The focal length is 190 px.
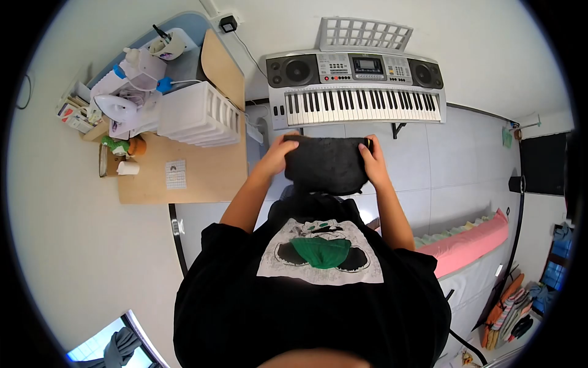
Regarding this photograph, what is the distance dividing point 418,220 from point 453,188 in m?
0.491

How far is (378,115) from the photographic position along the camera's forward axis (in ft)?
2.613

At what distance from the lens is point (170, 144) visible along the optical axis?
81.2cm

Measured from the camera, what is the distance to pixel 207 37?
423 millimetres

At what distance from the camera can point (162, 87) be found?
1.514 feet

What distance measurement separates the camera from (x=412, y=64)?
712 millimetres

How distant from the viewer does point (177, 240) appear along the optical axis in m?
1.483

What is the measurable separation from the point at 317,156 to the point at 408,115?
696 millimetres

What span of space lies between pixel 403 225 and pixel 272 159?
33.4cm

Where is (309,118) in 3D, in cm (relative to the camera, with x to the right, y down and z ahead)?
(7.5, -26.6, 81.8)

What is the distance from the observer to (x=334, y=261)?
23.6 cm

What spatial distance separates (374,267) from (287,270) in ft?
0.385

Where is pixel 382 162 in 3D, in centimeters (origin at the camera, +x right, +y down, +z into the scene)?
(19.6, -3.3, 38.2)

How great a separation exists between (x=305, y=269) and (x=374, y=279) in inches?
3.65

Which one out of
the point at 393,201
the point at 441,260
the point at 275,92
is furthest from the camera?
the point at 441,260

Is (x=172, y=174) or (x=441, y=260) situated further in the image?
(x=441, y=260)

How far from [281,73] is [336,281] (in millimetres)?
834

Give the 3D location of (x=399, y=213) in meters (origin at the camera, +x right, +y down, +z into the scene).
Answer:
(0.243, 0.083, 0.377)

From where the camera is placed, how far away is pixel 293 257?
9.36 inches

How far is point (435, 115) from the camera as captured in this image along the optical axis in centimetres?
76.1

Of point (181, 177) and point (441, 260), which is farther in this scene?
point (441, 260)

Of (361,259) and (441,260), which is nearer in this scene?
(361,259)

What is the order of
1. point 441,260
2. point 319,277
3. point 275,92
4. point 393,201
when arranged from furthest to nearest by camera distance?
1. point 441,260
2. point 275,92
3. point 393,201
4. point 319,277
